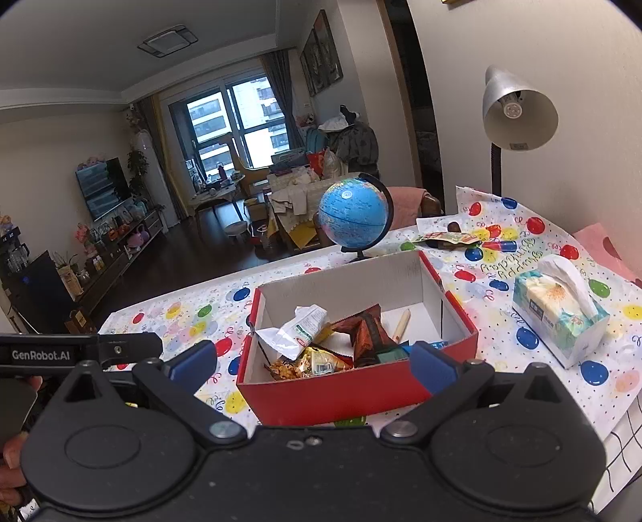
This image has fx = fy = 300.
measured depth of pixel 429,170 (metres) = 3.48
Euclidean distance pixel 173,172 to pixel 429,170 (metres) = 3.96
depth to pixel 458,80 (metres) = 0.81
